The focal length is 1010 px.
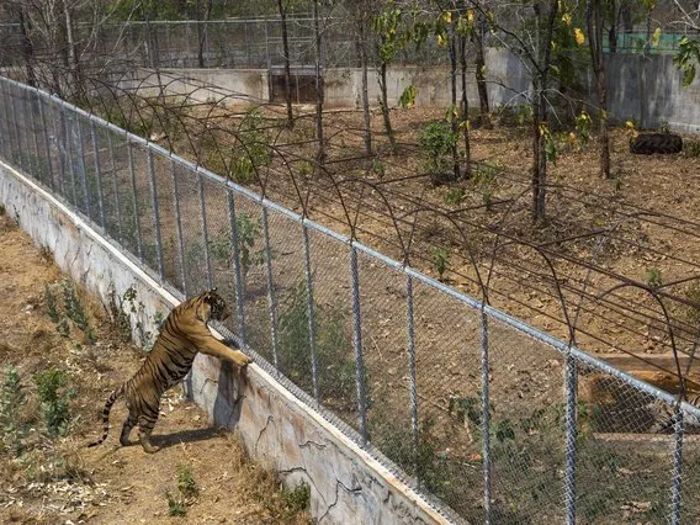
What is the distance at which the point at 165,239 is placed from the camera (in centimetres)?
1065

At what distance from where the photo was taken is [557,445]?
534 centimetres

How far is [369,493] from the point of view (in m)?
6.56

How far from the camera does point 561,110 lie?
20172 mm

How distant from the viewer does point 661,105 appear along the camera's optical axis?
20079 millimetres

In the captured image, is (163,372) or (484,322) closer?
(484,322)

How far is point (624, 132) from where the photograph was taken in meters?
19.8

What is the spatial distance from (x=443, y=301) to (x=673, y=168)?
31.2 feet

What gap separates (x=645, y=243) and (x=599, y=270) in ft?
26.3

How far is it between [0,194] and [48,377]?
27.7 ft

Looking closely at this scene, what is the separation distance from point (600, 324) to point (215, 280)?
4.10 meters

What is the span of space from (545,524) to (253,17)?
28.7 meters

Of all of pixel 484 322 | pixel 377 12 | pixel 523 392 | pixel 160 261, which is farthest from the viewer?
pixel 377 12

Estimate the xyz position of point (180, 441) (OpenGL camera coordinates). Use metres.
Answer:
(-1.51, -1.59, -8.97)

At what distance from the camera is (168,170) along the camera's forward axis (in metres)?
10.3

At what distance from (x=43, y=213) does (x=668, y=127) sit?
12023 mm

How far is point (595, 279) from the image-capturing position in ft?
39.1

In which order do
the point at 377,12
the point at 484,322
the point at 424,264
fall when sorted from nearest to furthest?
the point at 484,322 → the point at 424,264 → the point at 377,12

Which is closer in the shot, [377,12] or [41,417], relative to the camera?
[41,417]

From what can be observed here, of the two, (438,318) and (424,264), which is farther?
(424,264)

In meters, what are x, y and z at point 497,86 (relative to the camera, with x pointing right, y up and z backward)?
(3.39, 4.04, -23.09)

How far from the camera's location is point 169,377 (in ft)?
29.6

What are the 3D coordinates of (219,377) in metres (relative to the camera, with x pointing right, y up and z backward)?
(-1.15, -1.02, -8.90)
